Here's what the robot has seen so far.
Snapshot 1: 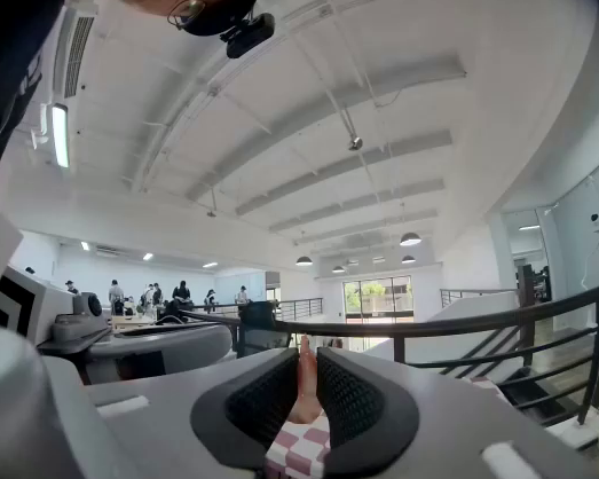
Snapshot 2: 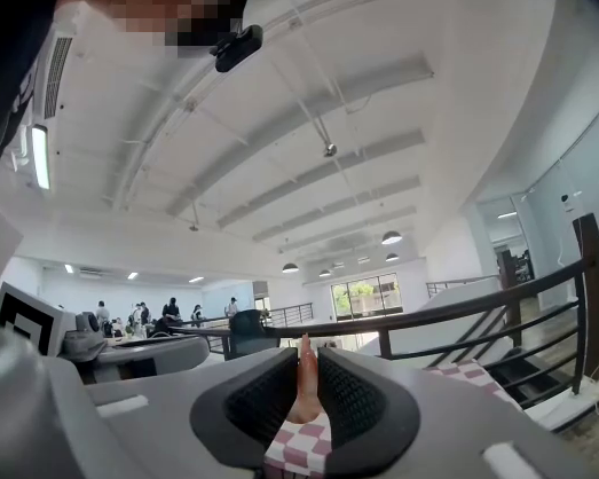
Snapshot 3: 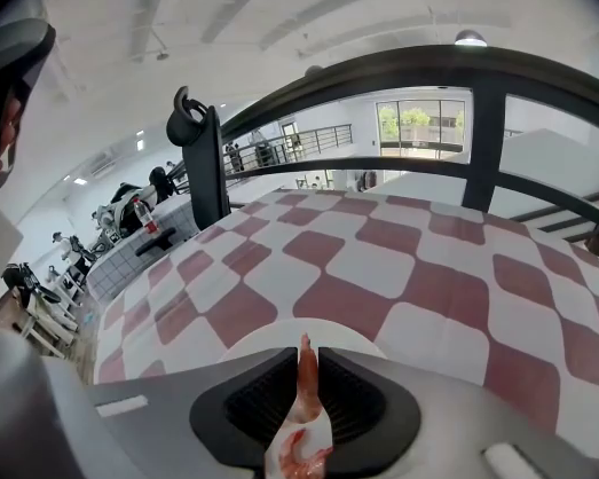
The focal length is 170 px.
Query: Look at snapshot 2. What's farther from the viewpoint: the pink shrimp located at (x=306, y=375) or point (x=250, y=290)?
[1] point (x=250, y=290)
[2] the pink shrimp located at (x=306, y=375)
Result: 1
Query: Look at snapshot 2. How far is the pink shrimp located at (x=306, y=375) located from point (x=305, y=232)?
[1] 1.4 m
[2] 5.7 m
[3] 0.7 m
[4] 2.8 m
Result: 2
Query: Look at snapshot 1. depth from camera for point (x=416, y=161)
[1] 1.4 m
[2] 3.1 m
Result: 2
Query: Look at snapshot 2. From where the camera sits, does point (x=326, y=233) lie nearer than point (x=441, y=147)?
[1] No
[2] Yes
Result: 1
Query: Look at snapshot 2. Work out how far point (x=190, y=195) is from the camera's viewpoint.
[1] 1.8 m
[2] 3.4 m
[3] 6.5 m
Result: 2
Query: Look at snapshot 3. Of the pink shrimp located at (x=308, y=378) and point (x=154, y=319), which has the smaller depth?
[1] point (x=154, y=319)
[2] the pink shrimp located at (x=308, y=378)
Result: 2
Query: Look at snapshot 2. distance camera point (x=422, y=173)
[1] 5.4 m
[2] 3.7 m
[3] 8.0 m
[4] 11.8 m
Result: 2
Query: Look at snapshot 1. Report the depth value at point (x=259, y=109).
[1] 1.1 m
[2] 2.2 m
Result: 2
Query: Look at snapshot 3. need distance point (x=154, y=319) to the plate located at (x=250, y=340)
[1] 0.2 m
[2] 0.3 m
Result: 1
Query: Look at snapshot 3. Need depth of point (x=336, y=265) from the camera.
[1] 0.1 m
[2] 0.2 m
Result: 2
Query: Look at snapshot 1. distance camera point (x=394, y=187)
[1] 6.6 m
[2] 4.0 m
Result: 2
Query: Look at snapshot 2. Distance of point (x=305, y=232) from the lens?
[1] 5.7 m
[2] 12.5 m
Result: 1
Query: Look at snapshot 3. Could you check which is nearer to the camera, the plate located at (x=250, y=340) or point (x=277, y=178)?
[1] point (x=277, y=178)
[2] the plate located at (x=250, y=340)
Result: 2
